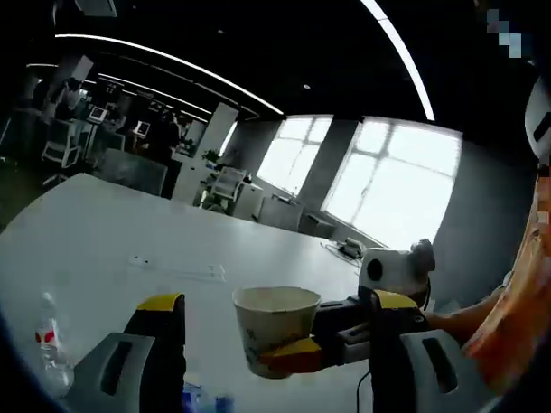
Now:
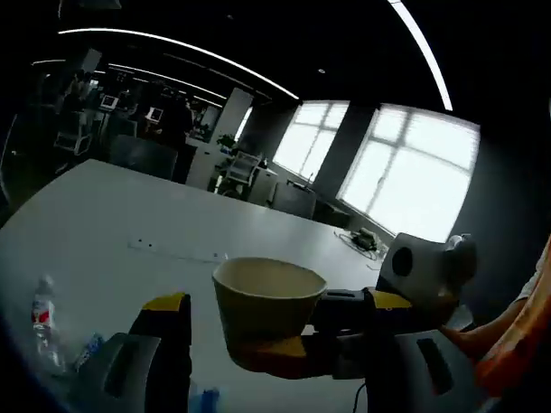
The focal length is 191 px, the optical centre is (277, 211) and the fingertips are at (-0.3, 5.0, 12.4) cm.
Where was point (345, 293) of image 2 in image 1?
[335, 303]
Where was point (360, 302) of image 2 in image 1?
[351, 308]
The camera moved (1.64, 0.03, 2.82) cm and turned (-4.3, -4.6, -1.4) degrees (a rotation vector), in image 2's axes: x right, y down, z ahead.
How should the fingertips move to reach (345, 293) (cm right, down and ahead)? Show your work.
Same point in image 1: (335, 303)
Lens distortion: too large to triangulate
Depth by eye ~ 16.4 cm
Right of the camera ~ 6.6 cm
Down from the camera ~ 7.9 cm
Offset = (right, down, depth) - fingertips = (6.6, 7.9, 16.4) - (-0.3, 5.0, 12.4) = (6.9, 2.9, 4.0) cm
If I closed now, would that point be between the fingertips? no
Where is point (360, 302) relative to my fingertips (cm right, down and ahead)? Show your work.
Same point in image 1: (351, 308)
Lens distortion: too large to triangulate
Depth by eye ~ 14.4 cm
Right of the camera ~ 7.4 cm
Down from the camera ~ 8.1 cm
Offset = (right, down, depth) - fingertips = (7.4, 8.1, 14.4) - (-0.3, 5.0, 12.4) = (7.7, 3.1, 2.0) cm
If I closed now, would that point be between the fingertips? no
